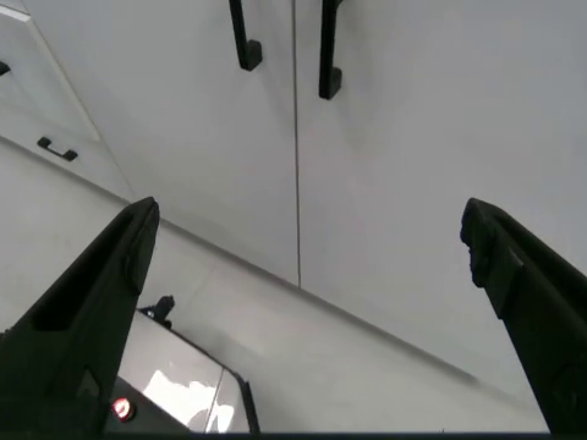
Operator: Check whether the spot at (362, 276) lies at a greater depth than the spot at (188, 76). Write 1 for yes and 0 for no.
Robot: 1
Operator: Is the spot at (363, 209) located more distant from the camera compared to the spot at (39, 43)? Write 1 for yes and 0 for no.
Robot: 0
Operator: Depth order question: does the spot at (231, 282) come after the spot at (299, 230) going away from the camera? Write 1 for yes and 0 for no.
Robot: 1
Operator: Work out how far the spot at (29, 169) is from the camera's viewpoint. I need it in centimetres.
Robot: about 106.8 centimeters
